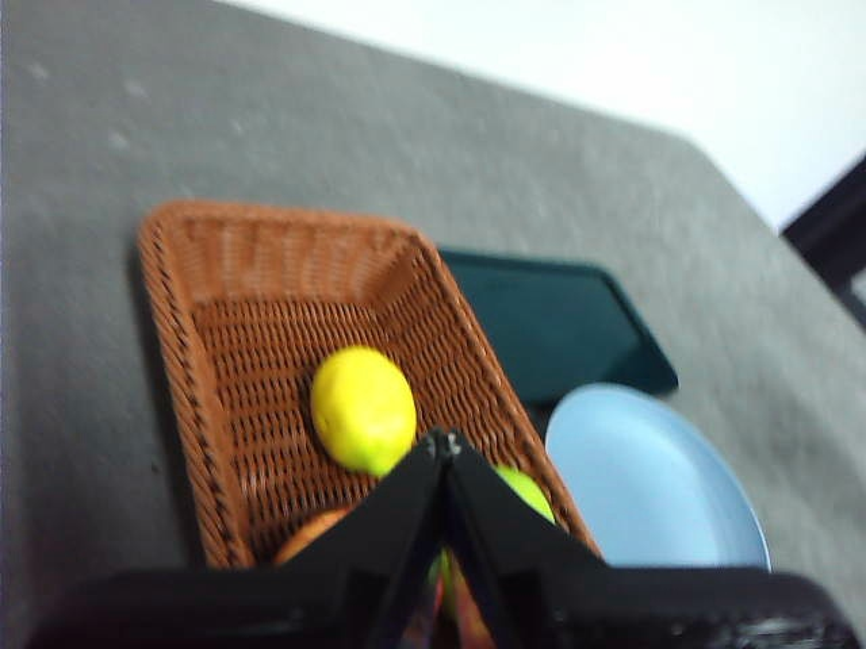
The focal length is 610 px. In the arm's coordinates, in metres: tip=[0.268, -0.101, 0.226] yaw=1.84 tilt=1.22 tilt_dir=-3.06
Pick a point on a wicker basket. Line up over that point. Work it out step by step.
Wicker basket: at (204, 311)
Spot straight below the gripper: below the image
Gap right in the image ≈ -0.069 m
Gap up in the image ≈ 0.203 m
Image right, in the arm's axes = (cos(yaw), sin(yaw)) = (cos(1.84), sin(1.84)) = (-0.266, 0.964)
Image up, in the arm's axes = (-sin(yaw), cos(yaw)) = (-0.964, -0.266)
Move = gap right · image right + gap up · image up = -0.069 · (-0.266, 0.964) + 0.203 · (-0.964, -0.266) = (-0.177, -0.121) m
New position = tip + move = (0.268, -0.101) + (-0.177, -0.121) = (0.091, -0.222) m
Distance to move = √((-0.177)² + (-0.121)²) = 0.214 m
Lined up before the move (within 0.02 m)? 0.214 ≥ 0.02, so no
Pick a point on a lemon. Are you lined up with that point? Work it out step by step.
Lemon: at (363, 410)
Spot straight below the gripper: below the image
Gap right in the image ≈ 0.026 m
Gap up in the image ≈ 0.128 m
Image right, in the arm's axes = (cos(yaw), sin(yaw)) = (cos(1.84), sin(1.84)) = (-0.266, 0.964)
Image up, in the arm's axes = (-sin(yaw), cos(yaw)) = (-0.964, -0.266)
Move = gap right · image right + gap up · image up = 0.026 · (-0.266, 0.964) + 0.128 · (-0.964, -0.266) = (-0.130, -0.009) m
New position = tip + move = (0.268, -0.101) + (-0.130, -0.009) = (0.138, -0.110) m
Distance to move = √((-0.130)² + (-0.009)²) = 0.130 m
Lined up (within 0.02 m)? 0.130 ≥ 0.02, so no
